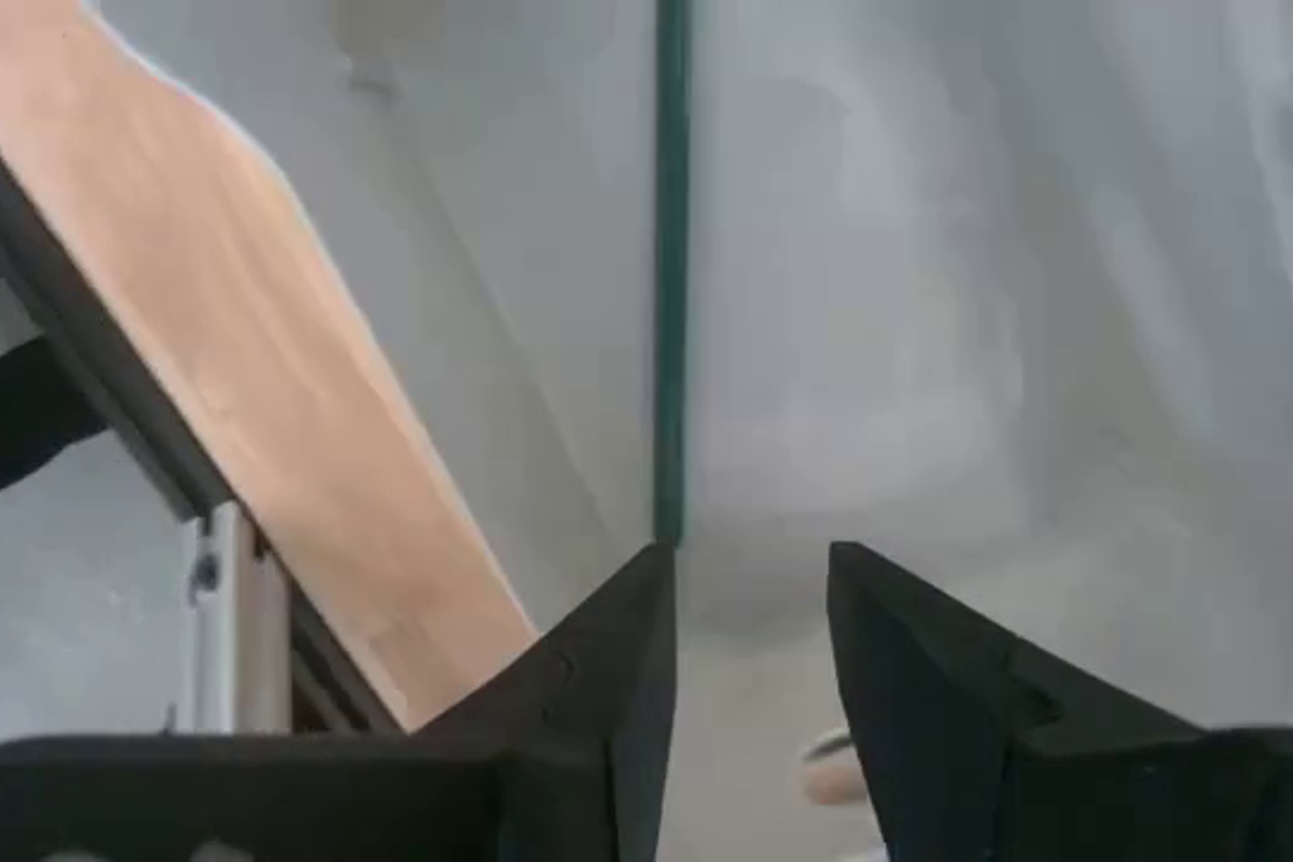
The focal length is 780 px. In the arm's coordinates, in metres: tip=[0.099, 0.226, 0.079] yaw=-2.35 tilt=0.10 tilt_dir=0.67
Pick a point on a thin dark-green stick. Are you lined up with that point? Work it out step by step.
Thin dark-green stick: pixel (671, 247)
Spot straight below the gripper: (756, 389)
Offset right in the image: about -0.021 m
Offset up in the image: about 0.034 m
Image right, in the arm's axes = (cos(yaw), sin(yaw)) = (cos(-2.35), sin(-2.35)) = (-0.703, -0.711)
Image up, in the arm's axes = (-sin(yaw), cos(yaw)) = (0.711, -0.703)
Move = offset right * image right + offset up * image up = -0.021 * (-0.703, -0.711) + 0.034 * (0.711, -0.703) = (0.039, -0.009) m
Target = tip + move = (0.099, 0.226) + (0.039, -0.009) = (0.138, 0.217) m
Distance to move = sqrt(0.039^2 + (-0.009)^2) = 0.040 m
Lined up (within 0.02 m)? 0.040 >= 0.02, so no
